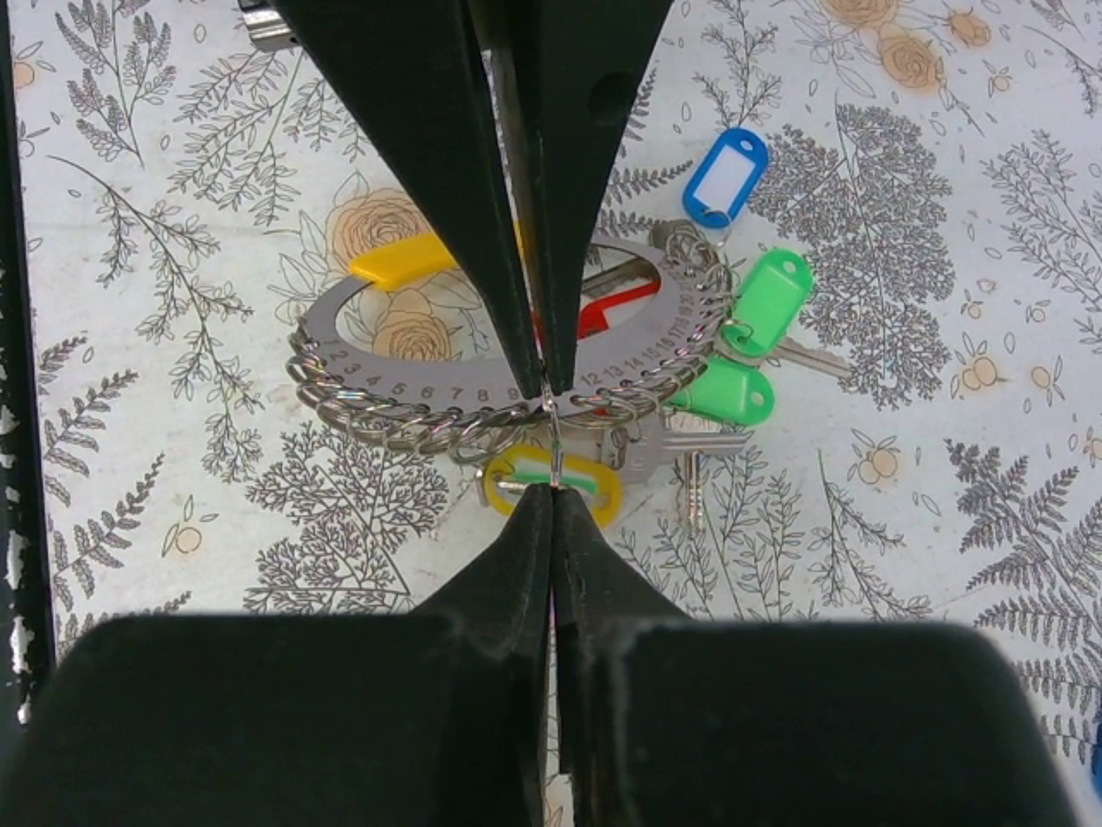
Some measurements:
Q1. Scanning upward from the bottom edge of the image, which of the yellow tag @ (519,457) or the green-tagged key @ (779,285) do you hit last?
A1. the green-tagged key

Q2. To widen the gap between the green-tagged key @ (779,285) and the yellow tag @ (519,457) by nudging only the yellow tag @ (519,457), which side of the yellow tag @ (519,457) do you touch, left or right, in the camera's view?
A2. right

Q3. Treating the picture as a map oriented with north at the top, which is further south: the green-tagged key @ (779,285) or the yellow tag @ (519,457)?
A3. the yellow tag

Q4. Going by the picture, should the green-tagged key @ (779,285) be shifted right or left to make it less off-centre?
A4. left

